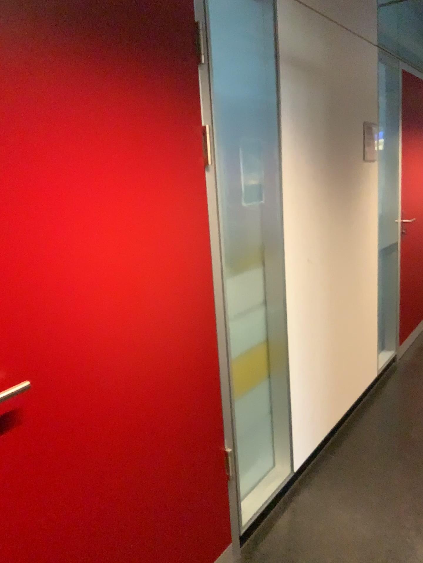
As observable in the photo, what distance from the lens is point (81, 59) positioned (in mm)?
1114

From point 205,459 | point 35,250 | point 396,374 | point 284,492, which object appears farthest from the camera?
point 396,374

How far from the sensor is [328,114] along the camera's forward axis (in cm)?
232

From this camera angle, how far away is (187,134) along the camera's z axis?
4.77 ft

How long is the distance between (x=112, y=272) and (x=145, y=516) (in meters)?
0.74

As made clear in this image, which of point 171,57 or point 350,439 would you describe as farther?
point 350,439

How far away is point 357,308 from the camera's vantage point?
2.85m

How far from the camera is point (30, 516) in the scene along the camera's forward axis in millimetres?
1083

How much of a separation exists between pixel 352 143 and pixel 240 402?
1.55 meters

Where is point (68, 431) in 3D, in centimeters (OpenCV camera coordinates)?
(-35, 38, 116)

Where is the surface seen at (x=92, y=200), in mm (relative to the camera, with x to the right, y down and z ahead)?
(-293, -187, 1176)

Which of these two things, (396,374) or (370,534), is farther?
(396,374)

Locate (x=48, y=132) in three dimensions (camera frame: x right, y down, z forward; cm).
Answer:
(-36, -32, 106)

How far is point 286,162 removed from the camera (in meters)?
1.99

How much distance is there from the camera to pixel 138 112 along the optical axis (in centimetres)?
128

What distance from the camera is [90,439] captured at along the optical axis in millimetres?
1214

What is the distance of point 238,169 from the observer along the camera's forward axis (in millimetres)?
1994

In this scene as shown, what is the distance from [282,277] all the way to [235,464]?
2.61 feet

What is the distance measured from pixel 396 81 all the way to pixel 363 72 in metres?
0.68

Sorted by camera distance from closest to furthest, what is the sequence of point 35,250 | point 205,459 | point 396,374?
point 35,250, point 205,459, point 396,374

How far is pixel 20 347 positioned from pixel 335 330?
1.88 metres

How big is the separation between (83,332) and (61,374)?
0.11 m

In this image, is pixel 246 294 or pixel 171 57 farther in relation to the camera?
pixel 246 294
